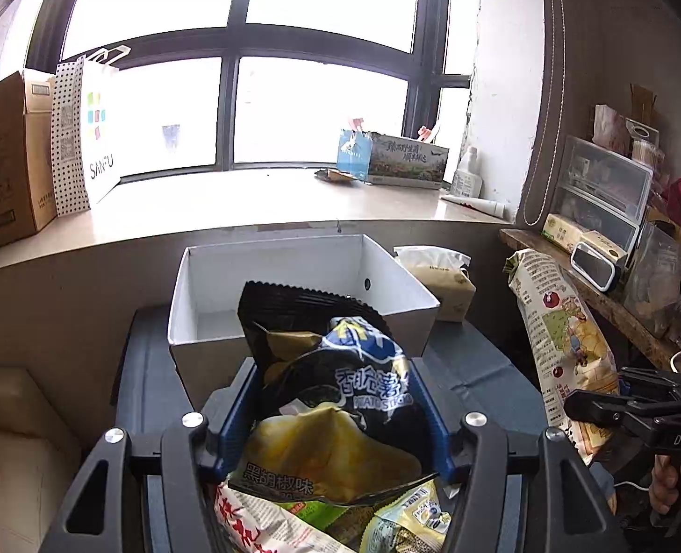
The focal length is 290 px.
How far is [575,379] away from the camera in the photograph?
0.128 metres

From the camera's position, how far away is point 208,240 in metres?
0.421

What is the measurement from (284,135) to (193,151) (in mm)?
323

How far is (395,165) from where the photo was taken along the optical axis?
821 millimetres

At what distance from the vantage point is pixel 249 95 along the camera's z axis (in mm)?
786

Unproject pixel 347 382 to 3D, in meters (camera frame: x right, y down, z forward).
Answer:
(0.002, 0.033, 0.085)

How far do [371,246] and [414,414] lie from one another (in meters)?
0.384

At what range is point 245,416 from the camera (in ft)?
0.269

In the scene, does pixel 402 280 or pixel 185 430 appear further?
pixel 402 280

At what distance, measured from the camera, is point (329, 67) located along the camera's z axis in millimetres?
829

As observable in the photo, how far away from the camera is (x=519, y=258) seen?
184 mm

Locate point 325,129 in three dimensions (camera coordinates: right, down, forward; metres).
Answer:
(-0.053, -0.541, 0.958)

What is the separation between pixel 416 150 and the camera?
0.819 metres

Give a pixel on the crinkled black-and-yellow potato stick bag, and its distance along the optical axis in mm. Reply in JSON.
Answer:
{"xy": [336, 386], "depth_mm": 86}

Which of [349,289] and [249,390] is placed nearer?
[249,390]

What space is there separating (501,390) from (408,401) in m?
0.364

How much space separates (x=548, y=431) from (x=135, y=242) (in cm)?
50.5

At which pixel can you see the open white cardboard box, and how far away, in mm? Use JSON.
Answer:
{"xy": [294, 264], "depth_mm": 448}

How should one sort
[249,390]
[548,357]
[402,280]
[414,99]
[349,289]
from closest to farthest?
[249,390] → [548,357] → [402,280] → [349,289] → [414,99]
